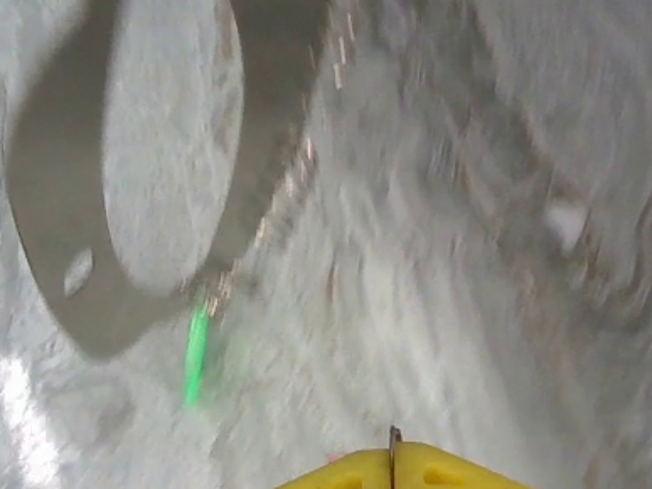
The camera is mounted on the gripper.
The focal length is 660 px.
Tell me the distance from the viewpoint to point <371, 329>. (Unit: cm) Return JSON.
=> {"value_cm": 28}
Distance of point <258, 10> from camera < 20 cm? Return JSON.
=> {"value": false}
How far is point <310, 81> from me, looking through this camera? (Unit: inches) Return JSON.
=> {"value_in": 13}
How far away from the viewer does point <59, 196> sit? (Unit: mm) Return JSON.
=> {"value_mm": 313}
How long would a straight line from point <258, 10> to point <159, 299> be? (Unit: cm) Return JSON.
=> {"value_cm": 16}
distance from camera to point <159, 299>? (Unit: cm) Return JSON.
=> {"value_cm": 29}
